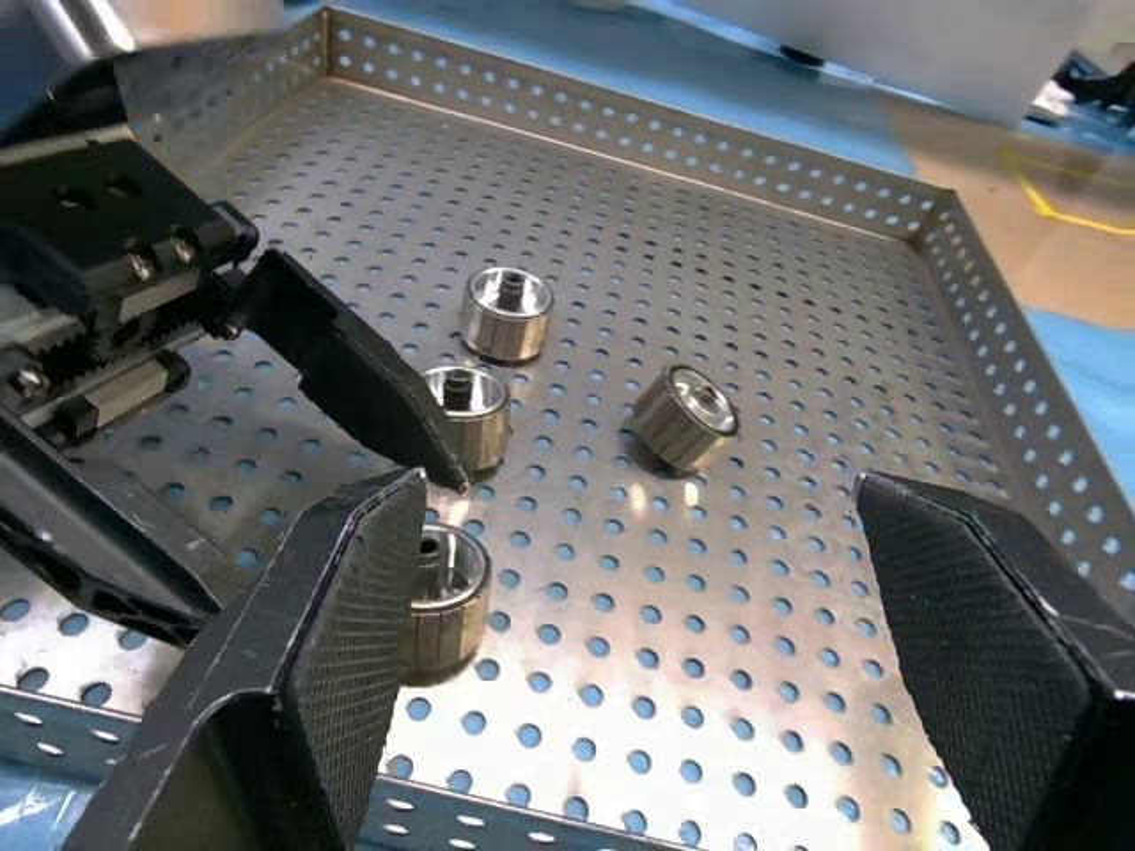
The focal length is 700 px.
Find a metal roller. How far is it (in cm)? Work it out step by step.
Pixel: (683, 417)
Opposite edges: (650, 384), (716, 449)
Apparent span = √((716 − 650)² + (449 − 384)²) = 93 px
True span ≈ 3.3 cm
Distance from the camera = focal length × true span / apparent span = 700 × 3.3 / 93 = 24.8 cm
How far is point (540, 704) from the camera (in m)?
0.190
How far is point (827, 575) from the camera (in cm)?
24.5
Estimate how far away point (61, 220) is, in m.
0.118
